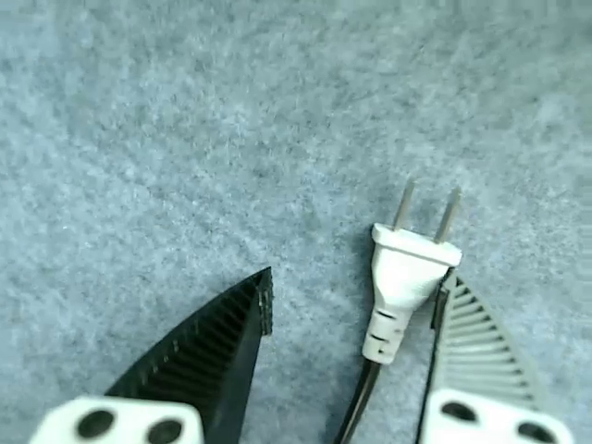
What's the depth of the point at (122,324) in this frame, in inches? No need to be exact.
about 5 inches
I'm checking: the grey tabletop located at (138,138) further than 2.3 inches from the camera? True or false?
true
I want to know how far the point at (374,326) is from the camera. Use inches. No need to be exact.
about 5 inches
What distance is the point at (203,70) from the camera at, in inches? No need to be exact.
about 5 inches
